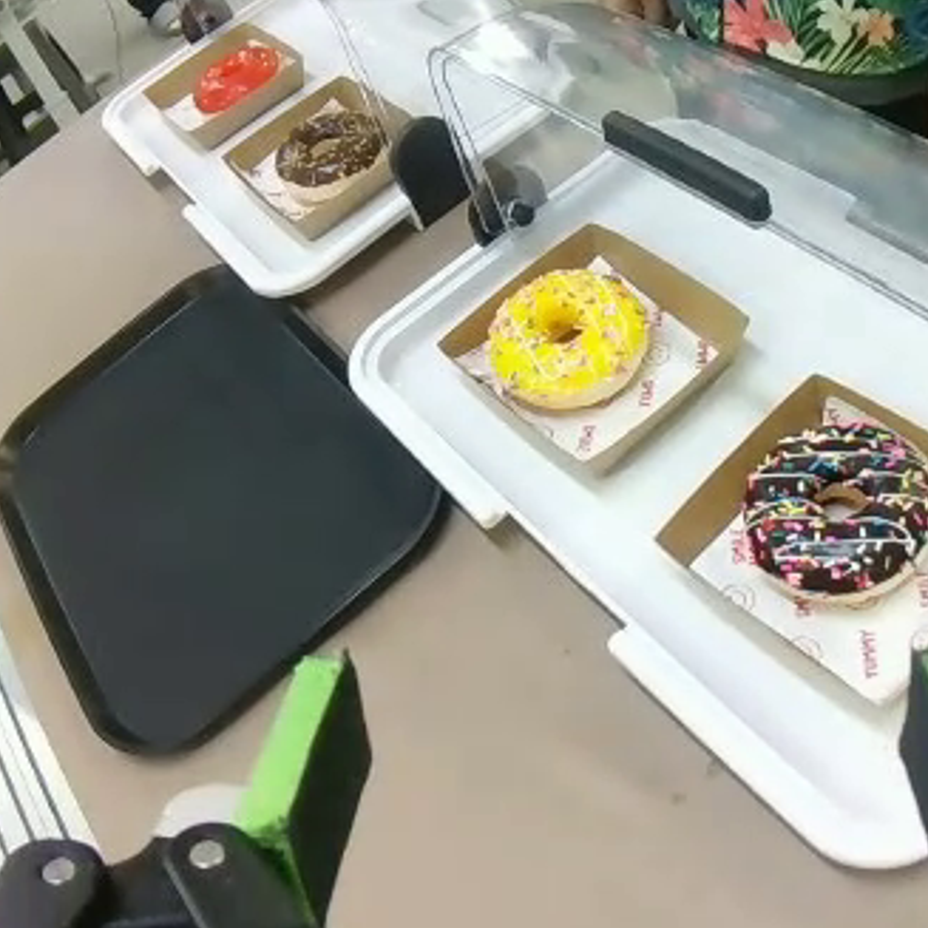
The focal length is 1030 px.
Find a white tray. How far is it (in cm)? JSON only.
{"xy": [810, 747], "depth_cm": 41.7}
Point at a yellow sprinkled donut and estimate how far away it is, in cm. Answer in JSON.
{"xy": [571, 336], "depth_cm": 58.1}
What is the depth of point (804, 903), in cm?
39.2
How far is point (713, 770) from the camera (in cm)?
44.4
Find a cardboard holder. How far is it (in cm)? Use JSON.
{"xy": [716, 322], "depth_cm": 55.3}
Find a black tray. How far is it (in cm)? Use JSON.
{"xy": [205, 500], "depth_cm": 62.5}
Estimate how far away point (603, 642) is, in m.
0.504
